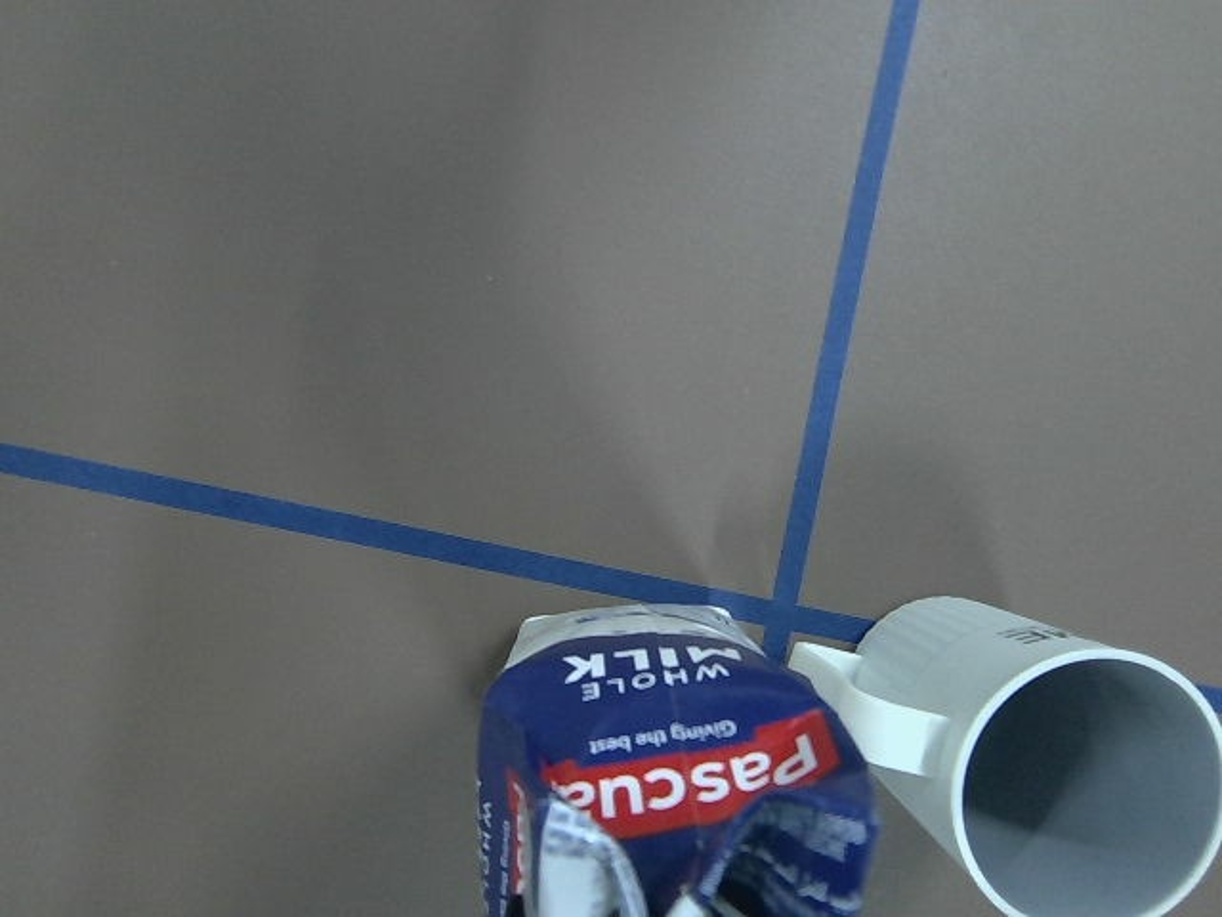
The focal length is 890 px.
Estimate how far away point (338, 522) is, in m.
0.314
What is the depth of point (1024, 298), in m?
0.337
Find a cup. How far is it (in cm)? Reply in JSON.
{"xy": [1054, 755], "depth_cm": 30.7}
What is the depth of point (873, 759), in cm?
25.0
